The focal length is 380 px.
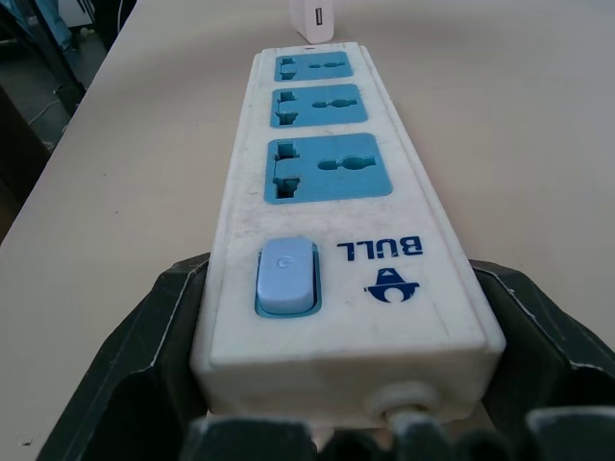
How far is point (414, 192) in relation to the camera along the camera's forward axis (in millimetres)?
92

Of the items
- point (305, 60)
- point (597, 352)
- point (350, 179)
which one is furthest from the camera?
point (305, 60)

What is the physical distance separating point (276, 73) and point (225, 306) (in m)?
0.118

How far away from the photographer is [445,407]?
0.071 meters

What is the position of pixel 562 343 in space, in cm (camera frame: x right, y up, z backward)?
(4.0, -1.8, -5.8)

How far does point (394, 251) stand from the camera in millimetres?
77

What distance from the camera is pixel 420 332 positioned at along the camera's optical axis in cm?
6.4

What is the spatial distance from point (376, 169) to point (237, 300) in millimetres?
52

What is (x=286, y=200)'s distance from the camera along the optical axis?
93mm

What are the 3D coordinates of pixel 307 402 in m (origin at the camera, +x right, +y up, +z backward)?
(0.001, -0.032, -0.069)

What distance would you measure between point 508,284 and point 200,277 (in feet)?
0.197

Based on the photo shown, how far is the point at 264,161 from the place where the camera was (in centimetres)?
10.7

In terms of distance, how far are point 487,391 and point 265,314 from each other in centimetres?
4.4

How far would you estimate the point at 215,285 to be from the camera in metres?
0.074

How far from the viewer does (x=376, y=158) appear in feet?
0.343

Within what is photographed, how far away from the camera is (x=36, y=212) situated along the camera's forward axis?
16.7cm

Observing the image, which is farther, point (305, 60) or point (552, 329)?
point (305, 60)

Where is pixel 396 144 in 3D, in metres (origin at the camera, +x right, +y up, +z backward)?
(0.027, 0.025, -0.111)

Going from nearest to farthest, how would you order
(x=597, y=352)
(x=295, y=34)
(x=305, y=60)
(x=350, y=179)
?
1. (x=597, y=352)
2. (x=350, y=179)
3. (x=305, y=60)
4. (x=295, y=34)

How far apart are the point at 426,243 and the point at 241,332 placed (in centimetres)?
4.1

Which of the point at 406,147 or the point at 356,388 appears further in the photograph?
the point at 406,147

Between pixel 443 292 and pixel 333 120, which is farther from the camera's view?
pixel 333 120

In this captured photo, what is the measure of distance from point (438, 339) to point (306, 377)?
23 millimetres
